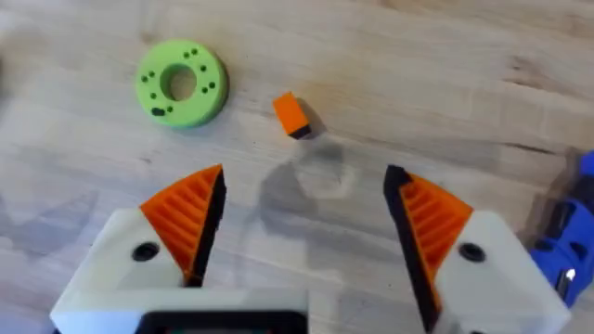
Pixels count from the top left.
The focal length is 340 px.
Between the wedge at (291, 113) and pixel (467, 18), the one lying at greater depth is pixel (467, 18).
From the viewpoint of this photo, pixel (110, 178) is 36.0cm away.
Straight-line distance, pixel (39, 231) to the wedge at (291, 113): 31.2cm.
